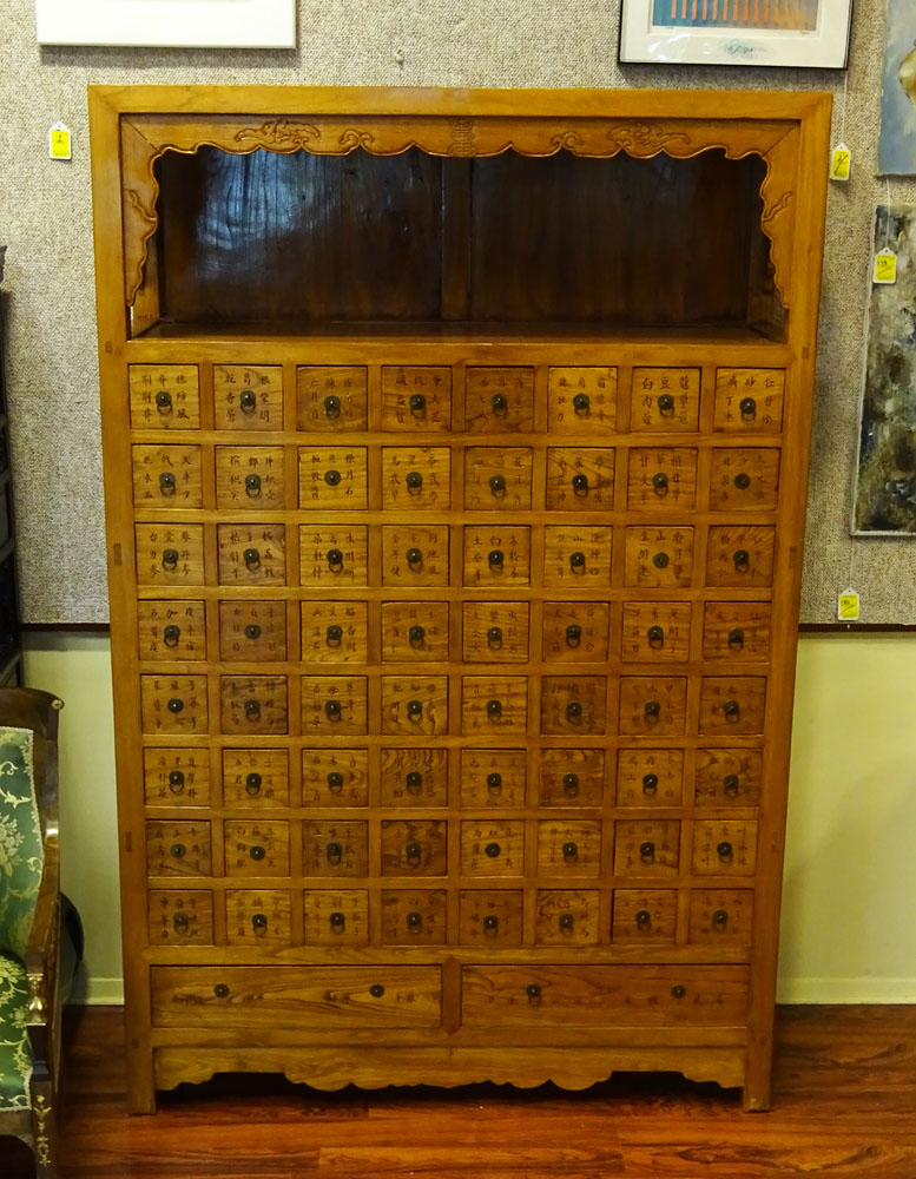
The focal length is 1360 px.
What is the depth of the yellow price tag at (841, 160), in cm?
302.5
